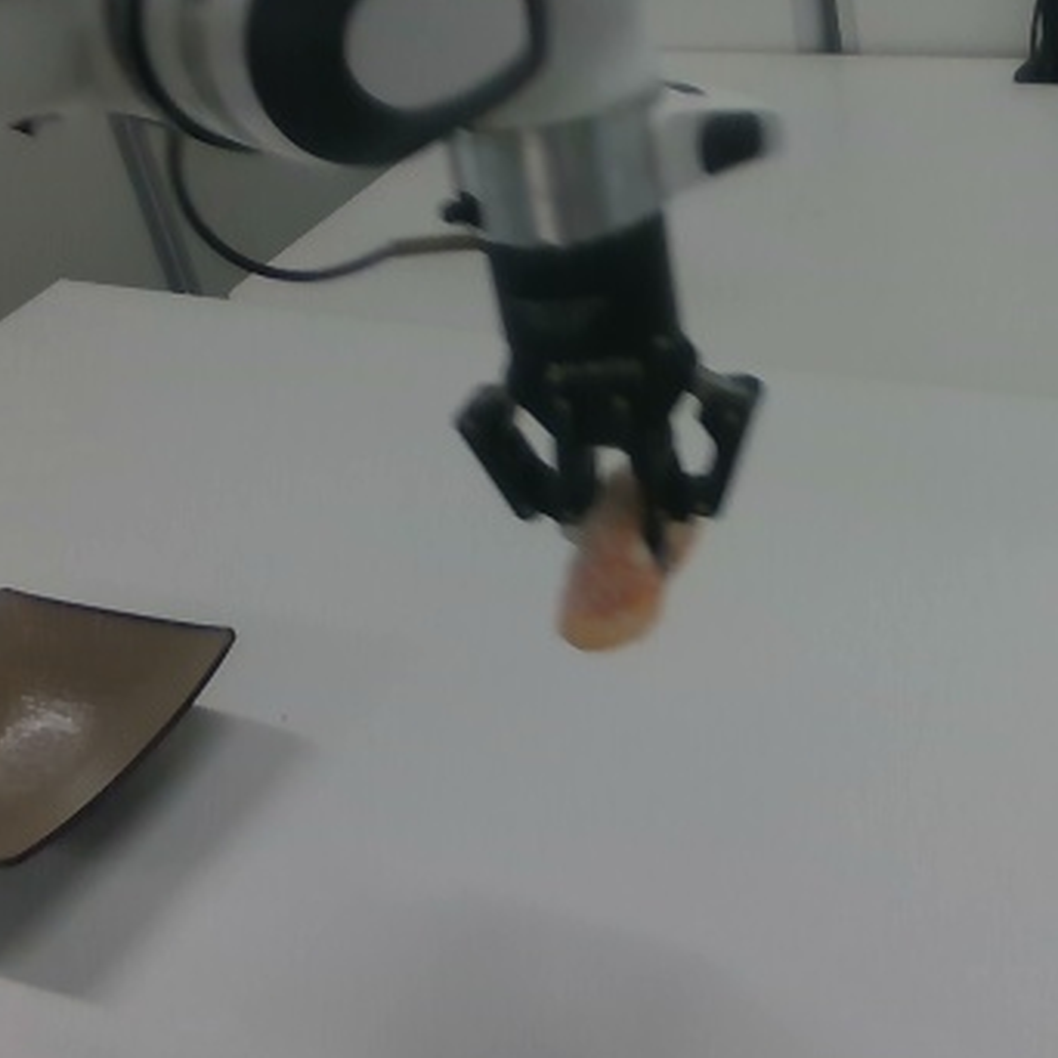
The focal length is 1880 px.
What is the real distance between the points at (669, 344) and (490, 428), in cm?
9.2
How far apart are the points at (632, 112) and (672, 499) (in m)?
0.176
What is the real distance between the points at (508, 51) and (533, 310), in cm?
12.4
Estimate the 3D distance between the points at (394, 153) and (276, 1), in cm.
6.8
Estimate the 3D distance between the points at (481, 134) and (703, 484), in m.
0.179
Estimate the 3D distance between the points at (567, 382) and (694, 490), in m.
0.070
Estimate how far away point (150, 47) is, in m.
0.661
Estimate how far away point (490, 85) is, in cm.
65.2
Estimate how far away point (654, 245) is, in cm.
74.3
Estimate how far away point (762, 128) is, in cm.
75.3
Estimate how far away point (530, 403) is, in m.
0.790
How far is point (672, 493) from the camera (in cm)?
80.2
